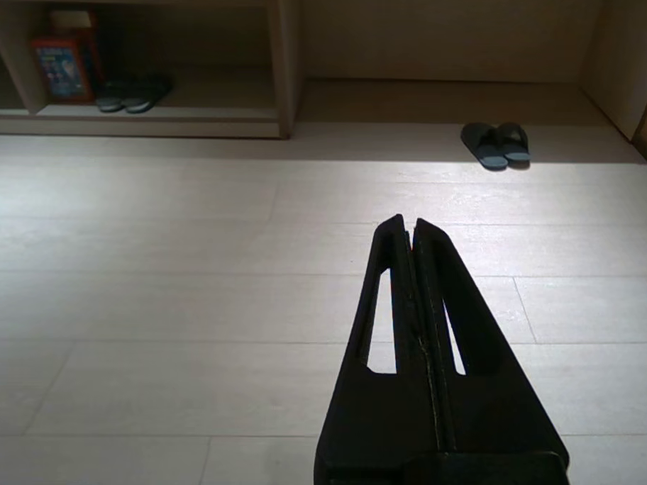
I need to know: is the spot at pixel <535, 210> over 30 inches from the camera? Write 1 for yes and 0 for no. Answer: 1
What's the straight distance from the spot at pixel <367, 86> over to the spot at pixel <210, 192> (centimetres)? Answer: It's about 90.2 centimetres.
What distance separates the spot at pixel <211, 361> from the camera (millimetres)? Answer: About 900 millimetres from the camera.
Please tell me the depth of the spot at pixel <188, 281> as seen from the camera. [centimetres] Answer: 107.5 centimetres or so.
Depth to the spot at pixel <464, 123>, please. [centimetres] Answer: Depth: 162.0 centimetres.
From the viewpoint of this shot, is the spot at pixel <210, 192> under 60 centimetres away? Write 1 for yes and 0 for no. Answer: 0
